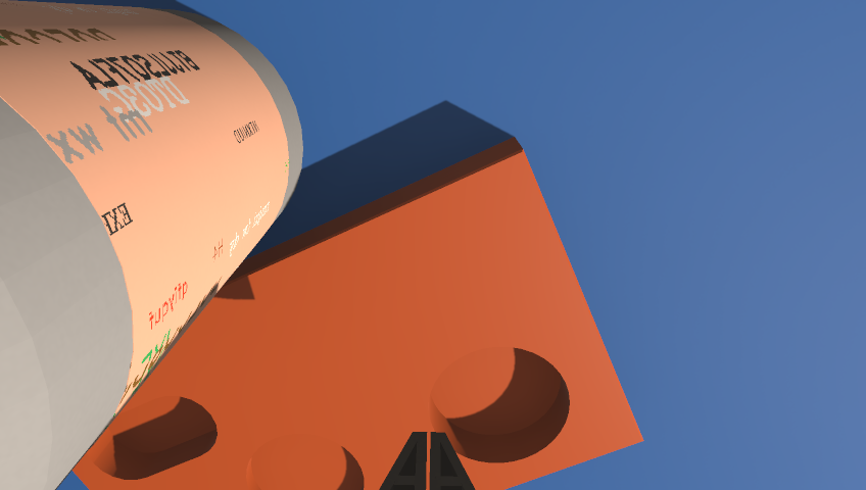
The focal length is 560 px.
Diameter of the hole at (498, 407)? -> About 3.8 centimetres.
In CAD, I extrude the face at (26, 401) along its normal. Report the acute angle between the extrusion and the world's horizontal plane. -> About 31°.
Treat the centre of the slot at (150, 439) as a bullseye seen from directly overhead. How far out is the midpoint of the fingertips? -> About 8.3 centimetres.
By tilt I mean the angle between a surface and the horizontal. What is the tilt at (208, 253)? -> About 90°.
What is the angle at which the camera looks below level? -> About 68°.
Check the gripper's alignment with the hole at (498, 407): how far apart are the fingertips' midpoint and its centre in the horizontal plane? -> About 2.6 centimetres.
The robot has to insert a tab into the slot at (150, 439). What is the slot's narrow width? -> About 2.2 centimetres.
